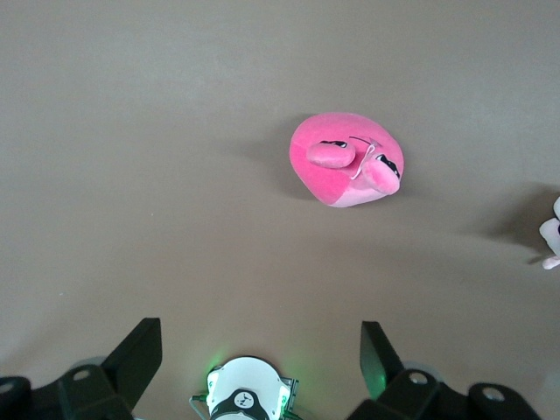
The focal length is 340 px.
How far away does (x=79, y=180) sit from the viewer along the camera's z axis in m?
0.676

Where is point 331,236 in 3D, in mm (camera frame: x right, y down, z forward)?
(95, 45, 660)

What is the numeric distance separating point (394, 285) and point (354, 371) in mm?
213

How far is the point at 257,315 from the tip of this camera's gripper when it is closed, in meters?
0.571

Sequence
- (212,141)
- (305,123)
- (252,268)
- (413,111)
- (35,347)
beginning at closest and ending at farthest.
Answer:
(305,123), (413,111), (212,141), (252,268), (35,347)

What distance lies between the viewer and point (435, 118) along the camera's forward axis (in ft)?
1.947

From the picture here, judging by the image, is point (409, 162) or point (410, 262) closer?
point (409, 162)

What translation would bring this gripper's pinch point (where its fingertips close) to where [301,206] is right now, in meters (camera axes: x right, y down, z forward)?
(0.047, -0.075, 0.487)

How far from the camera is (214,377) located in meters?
0.732

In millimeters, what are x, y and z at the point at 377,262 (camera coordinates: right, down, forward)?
(187, 95, 664)

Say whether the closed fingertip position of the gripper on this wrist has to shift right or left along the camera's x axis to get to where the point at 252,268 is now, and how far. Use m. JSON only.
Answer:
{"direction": "left", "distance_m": 0.050}

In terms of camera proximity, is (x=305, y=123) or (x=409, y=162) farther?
(x=409, y=162)

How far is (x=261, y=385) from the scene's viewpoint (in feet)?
2.343

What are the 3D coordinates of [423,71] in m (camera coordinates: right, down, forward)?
(0.241, -0.244, 0.577)

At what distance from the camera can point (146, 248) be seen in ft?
2.290

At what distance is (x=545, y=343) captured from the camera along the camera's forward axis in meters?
0.672

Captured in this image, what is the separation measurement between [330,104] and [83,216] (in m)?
0.541

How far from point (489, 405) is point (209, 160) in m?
0.606

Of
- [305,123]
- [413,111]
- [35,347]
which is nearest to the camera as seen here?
[305,123]

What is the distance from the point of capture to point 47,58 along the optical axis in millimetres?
625

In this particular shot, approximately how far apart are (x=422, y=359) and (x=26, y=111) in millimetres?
936

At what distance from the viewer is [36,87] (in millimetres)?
639

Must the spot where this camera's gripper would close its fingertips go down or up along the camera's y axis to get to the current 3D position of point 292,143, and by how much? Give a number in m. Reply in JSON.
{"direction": "up", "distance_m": 0.177}

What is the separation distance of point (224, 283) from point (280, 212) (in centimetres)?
19.4

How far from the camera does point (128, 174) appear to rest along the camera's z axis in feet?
2.181

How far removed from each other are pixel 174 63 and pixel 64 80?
218mm

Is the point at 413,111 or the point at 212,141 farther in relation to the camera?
the point at 212,141
